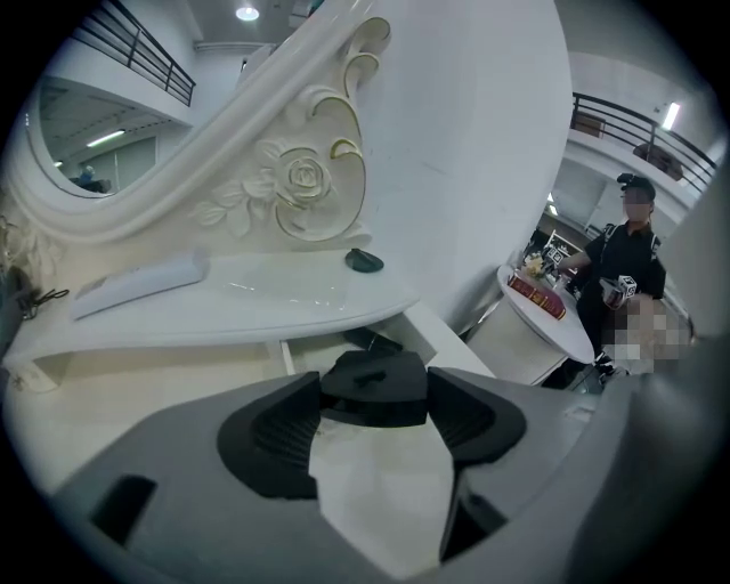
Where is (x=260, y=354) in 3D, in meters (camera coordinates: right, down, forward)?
(-0.136, 0.083, 0.187)

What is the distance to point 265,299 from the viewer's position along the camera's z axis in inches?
5.69

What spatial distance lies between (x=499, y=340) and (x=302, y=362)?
30.87 inches

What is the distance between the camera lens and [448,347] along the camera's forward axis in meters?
0.270

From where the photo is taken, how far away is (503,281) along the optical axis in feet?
2.106

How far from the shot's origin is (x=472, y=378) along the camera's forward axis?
0.082m

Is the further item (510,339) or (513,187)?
(510,339)

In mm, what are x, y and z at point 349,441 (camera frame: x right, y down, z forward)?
(-19, 150, 135)

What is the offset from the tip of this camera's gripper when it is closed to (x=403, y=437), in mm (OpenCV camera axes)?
(28, 104, 37)

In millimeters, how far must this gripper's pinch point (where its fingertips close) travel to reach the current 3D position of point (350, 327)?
54

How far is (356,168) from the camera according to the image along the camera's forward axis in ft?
0.621

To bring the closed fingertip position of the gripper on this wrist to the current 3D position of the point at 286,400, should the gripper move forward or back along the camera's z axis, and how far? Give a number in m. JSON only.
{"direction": "back", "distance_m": 0.039}

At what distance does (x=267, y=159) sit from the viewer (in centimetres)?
14.0

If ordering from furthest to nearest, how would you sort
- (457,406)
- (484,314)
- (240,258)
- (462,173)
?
(484,314) > (462,173) > (240,258) > (457,406)

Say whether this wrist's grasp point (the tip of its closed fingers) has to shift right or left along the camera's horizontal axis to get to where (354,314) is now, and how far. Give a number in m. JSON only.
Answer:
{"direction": "left", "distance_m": 0.022}

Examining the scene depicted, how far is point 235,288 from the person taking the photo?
0.474 ft

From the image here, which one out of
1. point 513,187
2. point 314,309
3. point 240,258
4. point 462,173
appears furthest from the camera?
point 513,187

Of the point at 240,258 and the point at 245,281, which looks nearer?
the point at 245,281

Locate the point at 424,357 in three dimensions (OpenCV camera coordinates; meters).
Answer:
(0.059, 0.074, 0.173)

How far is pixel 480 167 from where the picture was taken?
1.113ft

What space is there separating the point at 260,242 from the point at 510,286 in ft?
2.753

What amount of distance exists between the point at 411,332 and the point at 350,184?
19.8 centimetres

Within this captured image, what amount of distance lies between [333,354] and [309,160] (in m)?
0.224

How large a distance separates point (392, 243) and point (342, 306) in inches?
8.94

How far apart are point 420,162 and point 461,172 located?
0.135m

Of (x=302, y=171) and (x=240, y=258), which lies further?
(x=240, y=258)

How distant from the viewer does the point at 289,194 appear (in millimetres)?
162
